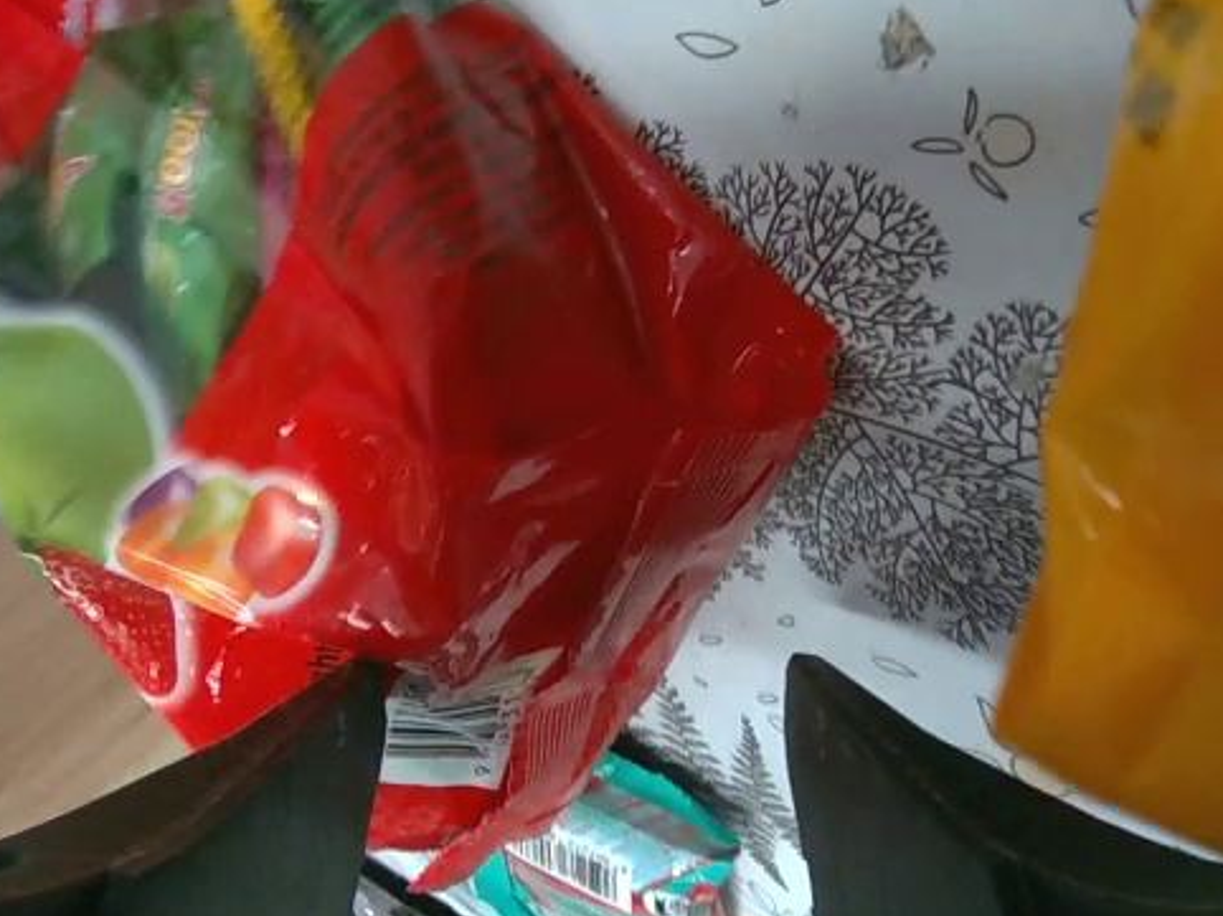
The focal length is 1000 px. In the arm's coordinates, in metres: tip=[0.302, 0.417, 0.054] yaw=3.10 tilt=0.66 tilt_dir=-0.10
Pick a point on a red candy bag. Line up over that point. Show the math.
Red candy bag: at (328, 336)
Going straight down, the gripper lands at: (582, 679)
Offset right in the image ≈ -0.027 m
Offset up in the image ≈ 0.057 m
Image right, in the arm's axes = (cos(yaw), sin(yaw)) = (cos(3.10), sin(3.10)) = (-0.999, 0.042)
Image up, in the arm's axes = (-sin(yaw), cos(yaw)) = (-0.042, -0.999)
Move = offset right × image right + offset up × image up = -0.027 × (-0.999, 0.042) + 0.057 × (-0.042, -0.999) = (0.025, -0.058) m
Target = tip + move = (0.302, 0.417) + (0.025, -0.058) = (0.327, 0.359) m
Length of the move = √(0.025² + (-0.058)²) = 0.063 m
Lined up to begin with (within 0.02 m)? 0.063 ≥ 0.02, so no
